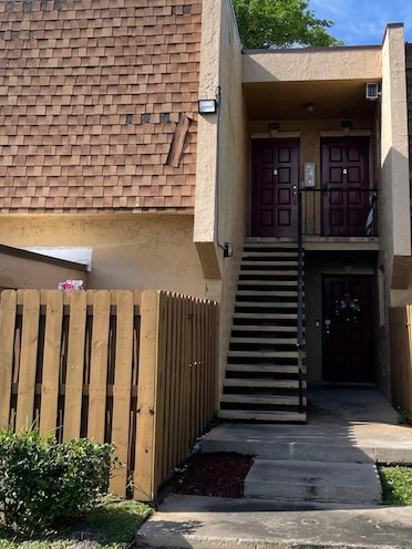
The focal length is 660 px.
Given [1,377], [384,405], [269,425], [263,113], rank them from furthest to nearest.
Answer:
[263,113] > [384,405] > [269,425] > [1,377]

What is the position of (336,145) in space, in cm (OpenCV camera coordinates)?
(279, -277, 1390)

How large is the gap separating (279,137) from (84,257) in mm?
5936

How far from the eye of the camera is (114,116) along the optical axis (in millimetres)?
9776

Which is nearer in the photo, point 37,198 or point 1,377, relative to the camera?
point 1,377

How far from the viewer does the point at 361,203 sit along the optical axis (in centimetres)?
1368

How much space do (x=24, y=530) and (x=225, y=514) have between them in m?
1.67

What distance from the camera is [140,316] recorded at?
6.09 m

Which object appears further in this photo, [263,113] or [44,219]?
[263,113]

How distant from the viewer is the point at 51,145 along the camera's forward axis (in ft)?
32.2

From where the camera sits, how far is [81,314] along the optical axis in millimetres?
6163

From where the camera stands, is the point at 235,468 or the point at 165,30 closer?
the point at 235,468

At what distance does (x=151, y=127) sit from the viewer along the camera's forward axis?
9.65 metres

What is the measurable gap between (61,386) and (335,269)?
8.71 m

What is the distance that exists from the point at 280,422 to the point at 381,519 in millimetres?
3427

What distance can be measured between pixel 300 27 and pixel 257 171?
10702 mm

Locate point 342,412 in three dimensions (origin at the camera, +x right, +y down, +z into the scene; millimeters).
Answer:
(2075, 2074, 10165)

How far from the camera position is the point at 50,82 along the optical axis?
32.8 feet

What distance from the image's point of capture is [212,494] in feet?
21.0

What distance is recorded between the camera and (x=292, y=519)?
5663mm

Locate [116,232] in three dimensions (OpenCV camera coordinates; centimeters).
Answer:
(-137, -65, 1011)

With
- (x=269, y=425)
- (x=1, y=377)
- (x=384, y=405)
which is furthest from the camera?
(x=384, y=405)

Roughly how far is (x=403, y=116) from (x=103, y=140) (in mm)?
4805
